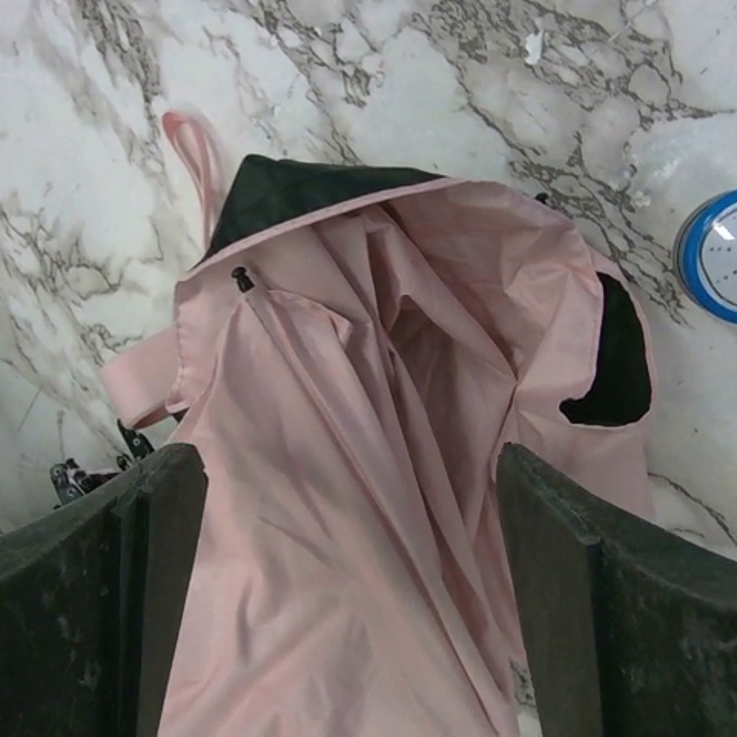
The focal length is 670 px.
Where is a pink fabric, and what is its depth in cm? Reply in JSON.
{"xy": [361, 446], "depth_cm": 15.9}
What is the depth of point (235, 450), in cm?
16.5
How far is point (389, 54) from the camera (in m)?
0.215
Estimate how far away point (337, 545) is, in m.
0.170
